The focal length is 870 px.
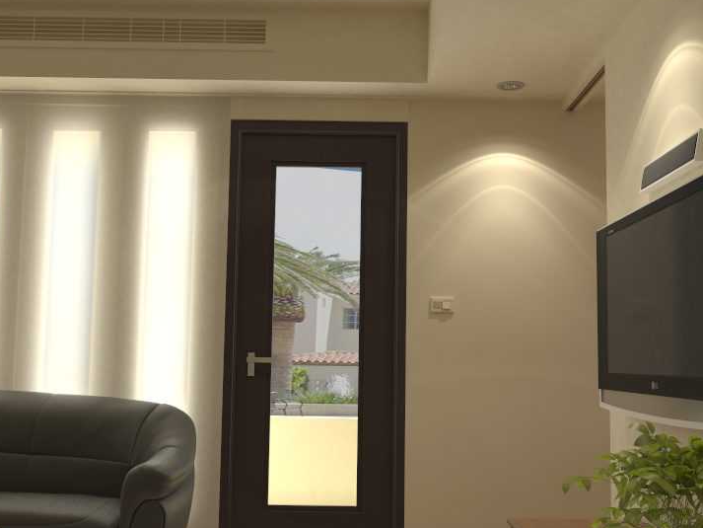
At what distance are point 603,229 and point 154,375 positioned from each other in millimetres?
2560

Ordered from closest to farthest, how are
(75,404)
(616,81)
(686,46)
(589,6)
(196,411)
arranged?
(686,46), (589,6), (616,81), (75,404), (196,411)

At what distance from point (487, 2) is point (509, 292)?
1.79m

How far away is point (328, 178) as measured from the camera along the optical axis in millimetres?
5021

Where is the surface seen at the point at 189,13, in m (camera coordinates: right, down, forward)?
(-0.88, -1.36, 4.75)

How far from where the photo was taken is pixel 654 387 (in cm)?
301

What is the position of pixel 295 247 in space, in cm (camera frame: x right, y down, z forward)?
(-32, -10, 498)

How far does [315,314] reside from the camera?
16.2 ft

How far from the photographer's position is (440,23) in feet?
13.1

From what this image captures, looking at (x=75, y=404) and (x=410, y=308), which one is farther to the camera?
(x=410, y=308)

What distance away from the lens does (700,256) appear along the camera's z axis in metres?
2.63

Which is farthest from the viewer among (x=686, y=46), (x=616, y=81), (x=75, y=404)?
(x=75, y=404)

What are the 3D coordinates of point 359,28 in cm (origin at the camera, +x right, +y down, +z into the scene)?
(4, -128, 475)

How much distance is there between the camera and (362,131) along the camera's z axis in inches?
196

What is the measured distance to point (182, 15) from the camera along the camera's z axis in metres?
4.75

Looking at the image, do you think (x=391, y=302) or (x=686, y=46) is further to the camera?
(x=391, y=302)

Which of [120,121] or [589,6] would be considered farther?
[120,121]

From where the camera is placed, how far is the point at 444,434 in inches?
189

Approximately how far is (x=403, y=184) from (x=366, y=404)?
1.25 meters

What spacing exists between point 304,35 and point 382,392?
2001mm

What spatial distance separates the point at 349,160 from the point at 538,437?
1.88 metres

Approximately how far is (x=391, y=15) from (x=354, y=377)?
2.00 metres

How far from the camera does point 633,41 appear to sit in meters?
3.68
